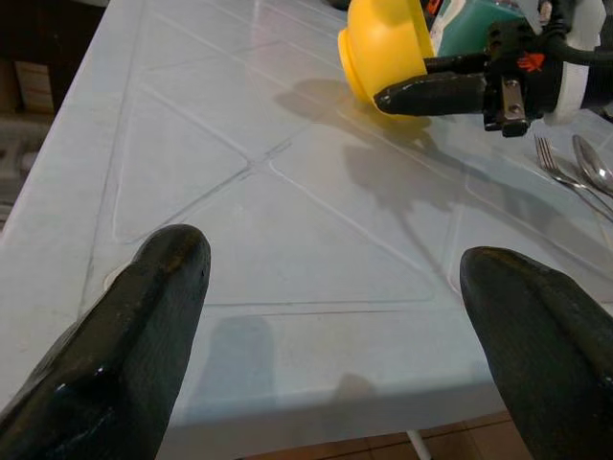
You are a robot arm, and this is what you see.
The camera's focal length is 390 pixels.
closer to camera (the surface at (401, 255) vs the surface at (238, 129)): The surface at (401, 255).
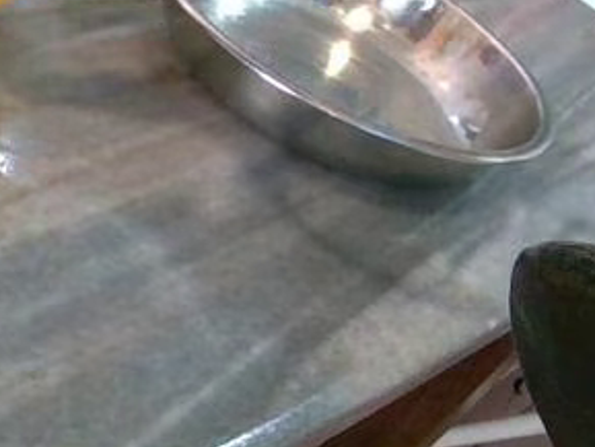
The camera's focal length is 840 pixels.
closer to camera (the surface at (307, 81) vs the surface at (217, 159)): The surface at (217, 159).
